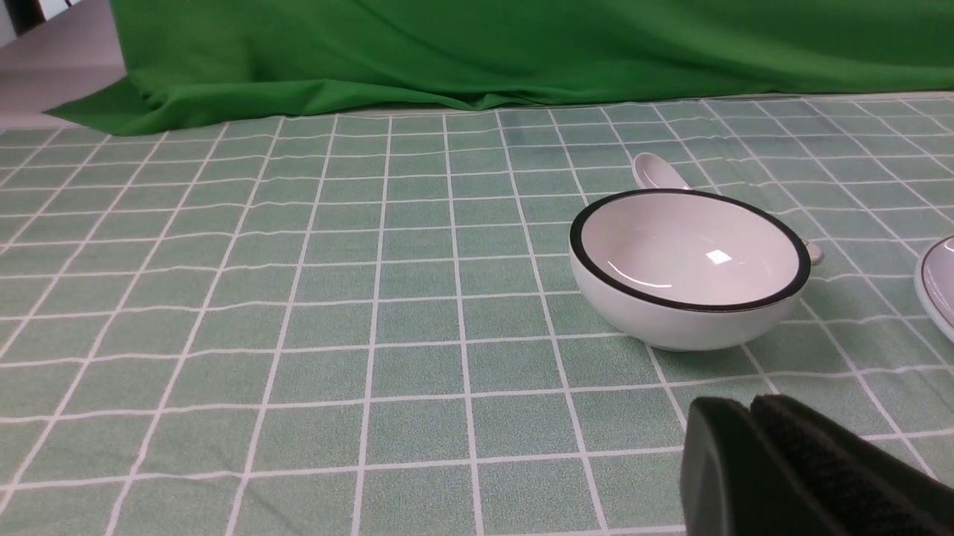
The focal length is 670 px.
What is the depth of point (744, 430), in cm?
10.1
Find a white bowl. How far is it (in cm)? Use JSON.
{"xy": [689, 260], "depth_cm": 36.4}
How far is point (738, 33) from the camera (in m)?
0.618
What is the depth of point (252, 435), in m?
0.303
